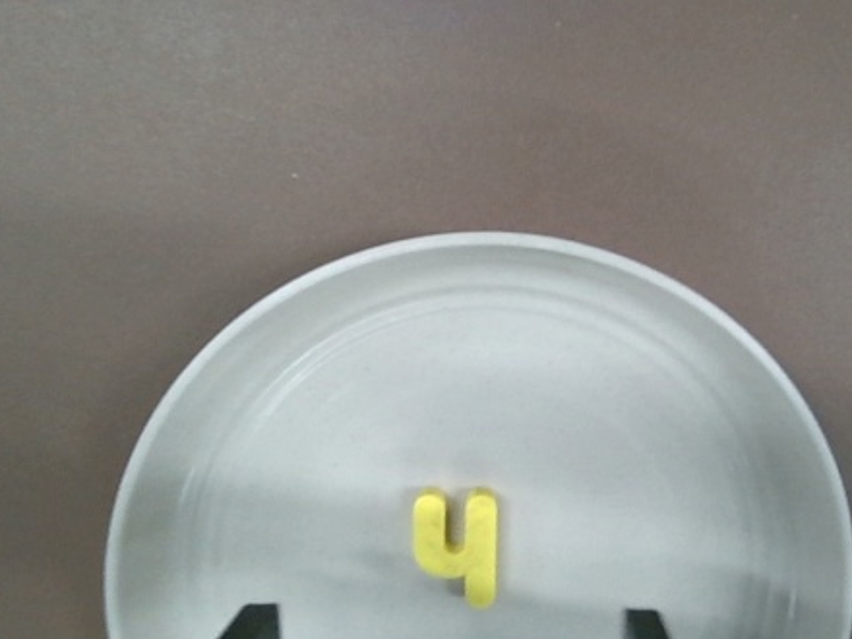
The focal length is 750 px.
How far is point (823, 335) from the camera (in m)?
0.216
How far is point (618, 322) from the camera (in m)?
0.200
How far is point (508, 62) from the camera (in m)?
0.201
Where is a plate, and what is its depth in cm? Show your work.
Location: (649, 459)
Edges: (111, 530), (849, 530)
Apparent size = 849 − 111 = 738 px
Actual size ≈ 19.3 cm
Distance from the camera = focal length × actual size ÷ apparent size = 750 × 19.3 ÷ 738 = 19.6 cm
